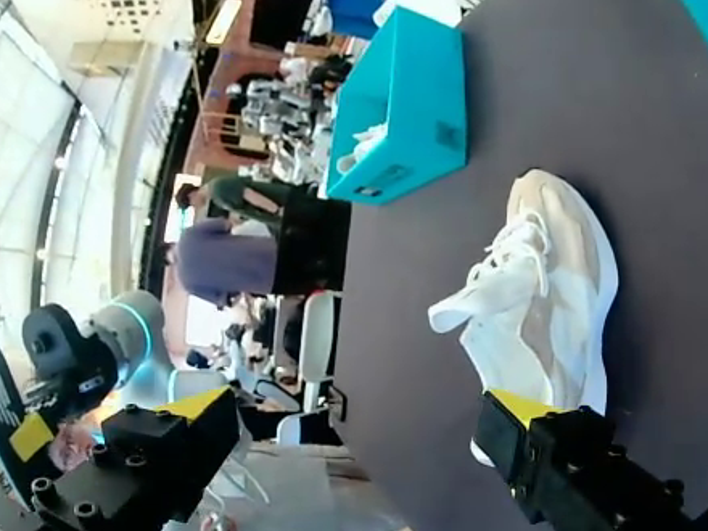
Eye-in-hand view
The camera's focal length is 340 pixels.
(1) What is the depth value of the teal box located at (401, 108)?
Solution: Its depth is about 46.2 cm.
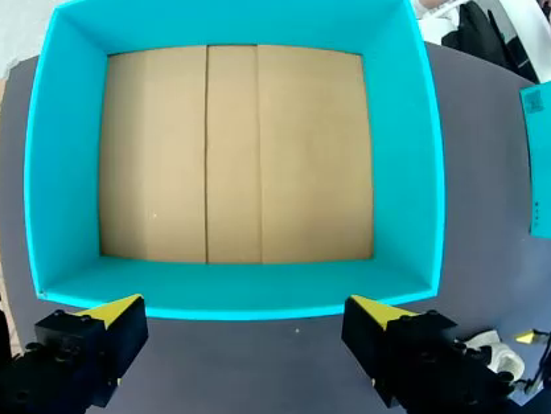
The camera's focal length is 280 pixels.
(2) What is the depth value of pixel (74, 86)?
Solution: Its depth is about 23.3 cm.
